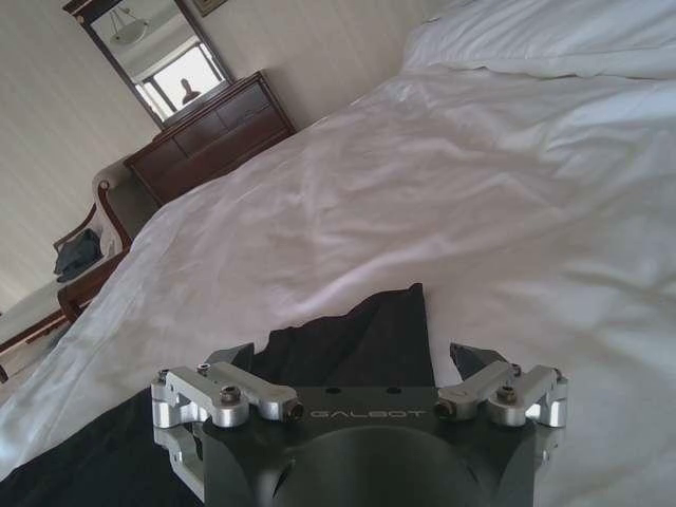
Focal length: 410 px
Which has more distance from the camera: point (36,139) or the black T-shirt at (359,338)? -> Point (36,139)
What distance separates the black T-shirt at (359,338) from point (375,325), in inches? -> About 0.8 in
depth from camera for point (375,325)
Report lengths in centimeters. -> About 37.3 cm
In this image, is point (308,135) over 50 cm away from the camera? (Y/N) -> Y
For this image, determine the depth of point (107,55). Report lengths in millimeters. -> About 2972 mm
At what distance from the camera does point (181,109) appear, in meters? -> About 3.179 m
